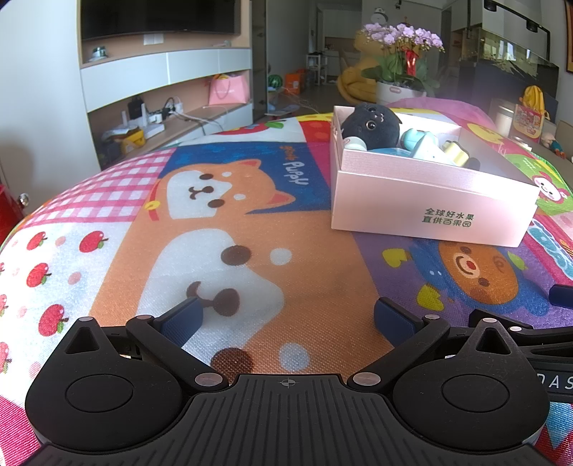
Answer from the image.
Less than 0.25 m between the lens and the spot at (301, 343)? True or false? True
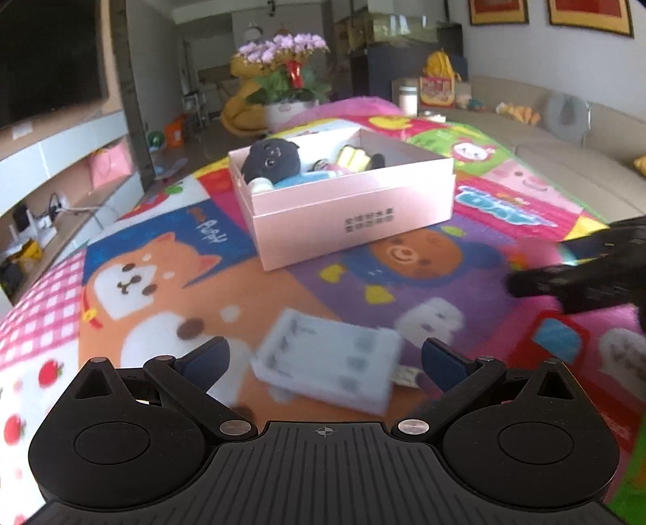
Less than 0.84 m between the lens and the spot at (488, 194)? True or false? True
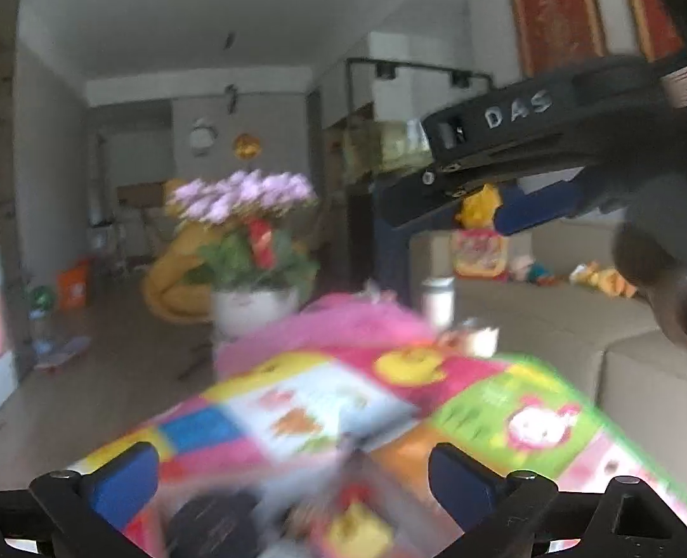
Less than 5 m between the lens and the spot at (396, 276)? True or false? True
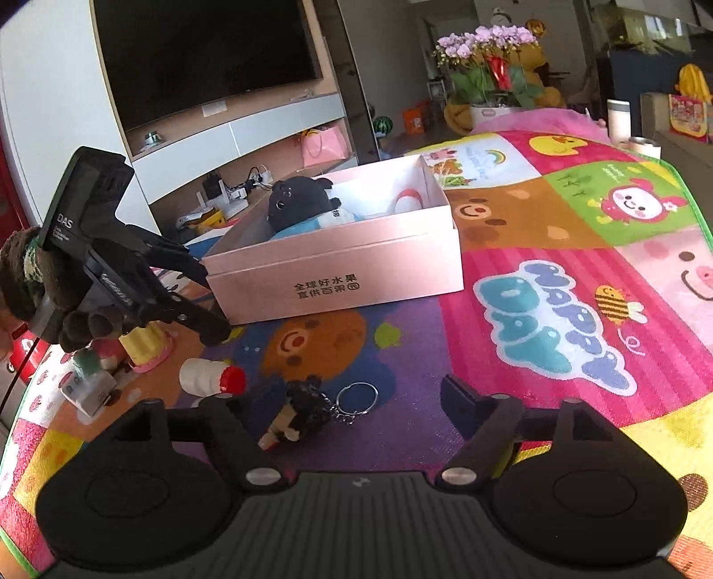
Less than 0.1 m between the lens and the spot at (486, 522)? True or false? True
